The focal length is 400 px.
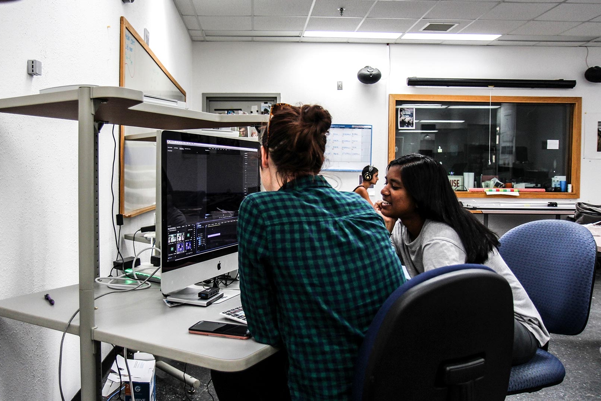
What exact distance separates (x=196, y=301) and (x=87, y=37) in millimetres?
1326

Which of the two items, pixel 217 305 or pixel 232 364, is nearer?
pixel 232 364

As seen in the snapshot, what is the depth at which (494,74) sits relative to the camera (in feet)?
16.2

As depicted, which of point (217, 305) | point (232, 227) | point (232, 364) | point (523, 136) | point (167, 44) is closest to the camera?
point (232, 364)

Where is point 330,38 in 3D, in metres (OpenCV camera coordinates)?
(0.35, -1.90, 4.72)

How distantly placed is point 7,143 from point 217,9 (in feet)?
10.4

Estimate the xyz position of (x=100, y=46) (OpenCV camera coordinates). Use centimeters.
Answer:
(-94, -73, 190)

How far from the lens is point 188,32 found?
14.7 feet

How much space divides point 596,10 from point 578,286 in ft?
12.8

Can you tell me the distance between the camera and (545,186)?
199 inches

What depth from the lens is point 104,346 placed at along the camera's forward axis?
2.03 m

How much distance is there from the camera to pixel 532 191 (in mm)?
4965

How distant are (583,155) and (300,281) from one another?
18.0 ft

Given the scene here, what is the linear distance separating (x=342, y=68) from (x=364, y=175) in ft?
5.36

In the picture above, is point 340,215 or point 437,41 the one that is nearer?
point 340,215

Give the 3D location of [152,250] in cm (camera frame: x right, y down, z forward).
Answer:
(-73, 24, 199)

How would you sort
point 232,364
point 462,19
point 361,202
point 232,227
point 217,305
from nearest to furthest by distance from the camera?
point 232,364 < point 361,202 < point 217,305 < point 232,227 < point 462,19

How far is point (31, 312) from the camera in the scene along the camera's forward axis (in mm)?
1025

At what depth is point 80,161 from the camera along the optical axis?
917 mm

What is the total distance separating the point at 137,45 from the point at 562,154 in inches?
198

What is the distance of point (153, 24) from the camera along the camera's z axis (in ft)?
9.56

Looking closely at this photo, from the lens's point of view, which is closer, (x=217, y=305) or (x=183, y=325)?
(x=183, y=325)

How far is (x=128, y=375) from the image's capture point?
5.24ft
